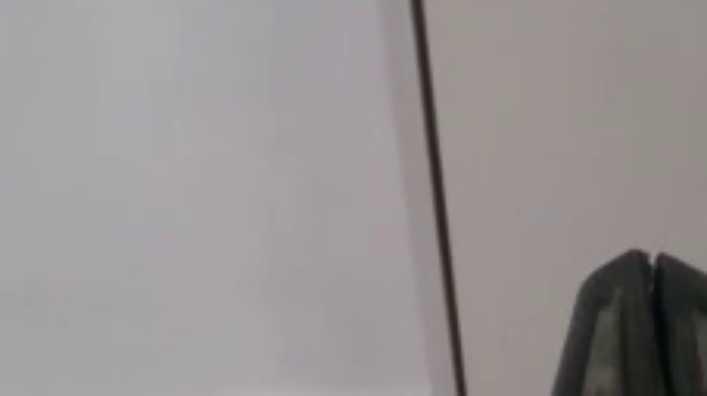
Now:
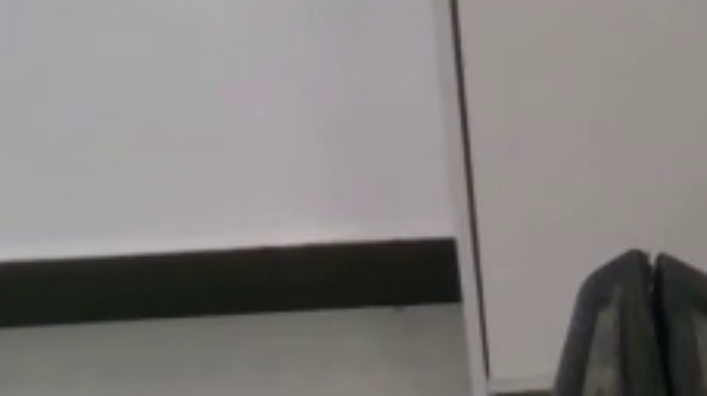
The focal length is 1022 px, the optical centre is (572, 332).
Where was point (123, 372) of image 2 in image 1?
out of view
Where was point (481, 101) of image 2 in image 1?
[489, 367]
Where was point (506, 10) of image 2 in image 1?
[526, 262]
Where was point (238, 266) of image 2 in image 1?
out of view
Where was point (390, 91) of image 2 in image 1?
[371, 247]
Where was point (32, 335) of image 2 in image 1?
out of view
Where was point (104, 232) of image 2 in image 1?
out of view
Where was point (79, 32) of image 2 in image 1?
out of view
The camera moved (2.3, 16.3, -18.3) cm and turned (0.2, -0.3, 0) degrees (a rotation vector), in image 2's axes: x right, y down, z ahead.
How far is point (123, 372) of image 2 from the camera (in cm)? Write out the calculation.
Same point in image 1: out of view, so can't triangulate
Depth ≈ 102.0 cm
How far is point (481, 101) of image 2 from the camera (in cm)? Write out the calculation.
Same point in image 1: (489, 367)
Lens distortion: small
Corrected for the turn = (489, 367) rotated by (-0.2, 0.3, 0) degrees = (494, 371)
Parallax in y = 371 − 101 = 270 px
Pixels from centre = 371 − 332 = 39 px
Depth = (focal length × move down − pixels from centre × move ahead) ÷ parallax = (1022 × 16.3 − 39 × (-18.3)) ÷ 270 = (16658.6 − (-713.7)) ÷ 270 = 17372.3 ÷ 270 = 64.3 cm
